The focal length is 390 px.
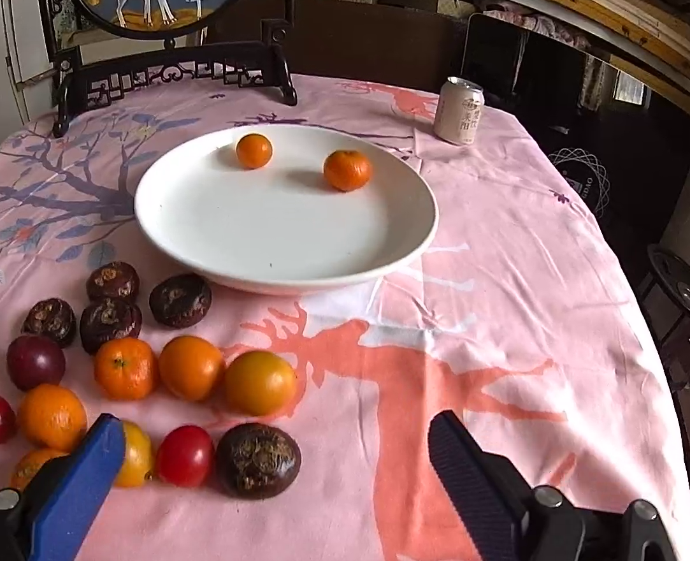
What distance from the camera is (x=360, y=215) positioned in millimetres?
347

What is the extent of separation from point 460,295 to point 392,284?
54mm

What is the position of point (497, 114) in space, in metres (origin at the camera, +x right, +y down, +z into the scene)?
(0.309, -0.323, 0.680)

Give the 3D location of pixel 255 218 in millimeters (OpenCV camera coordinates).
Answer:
(-75, -53, 324)

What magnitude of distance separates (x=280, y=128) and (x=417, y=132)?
22.0 cm

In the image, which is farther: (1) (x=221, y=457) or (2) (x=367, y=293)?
(2) (x=367, y=293)

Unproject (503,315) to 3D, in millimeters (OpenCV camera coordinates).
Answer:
(124, 25, 286)

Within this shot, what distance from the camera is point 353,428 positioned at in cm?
20.7

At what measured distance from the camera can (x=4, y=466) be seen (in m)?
0.140

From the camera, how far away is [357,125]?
51.7 cm

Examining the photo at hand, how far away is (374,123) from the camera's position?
0.531 metres

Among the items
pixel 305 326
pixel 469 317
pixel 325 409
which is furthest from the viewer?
pixel 469 317

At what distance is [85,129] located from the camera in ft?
1.535

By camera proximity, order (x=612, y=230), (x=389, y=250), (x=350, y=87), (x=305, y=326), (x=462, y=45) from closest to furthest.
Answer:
(x=305, y=326), (x=389, y=250), (x=350, y=87), (x=462, y=45), (x=612, y=230)

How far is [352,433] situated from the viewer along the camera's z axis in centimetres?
20.5

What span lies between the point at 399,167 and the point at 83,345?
0.317 m

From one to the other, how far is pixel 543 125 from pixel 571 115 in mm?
228

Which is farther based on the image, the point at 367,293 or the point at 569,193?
the point at 569,193

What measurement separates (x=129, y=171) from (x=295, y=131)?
0.189 metres

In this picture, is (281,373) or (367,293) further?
(367,293)

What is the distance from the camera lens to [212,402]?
8.01 inches

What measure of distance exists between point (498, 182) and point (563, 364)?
256 millimetres

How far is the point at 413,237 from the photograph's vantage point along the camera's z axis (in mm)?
304
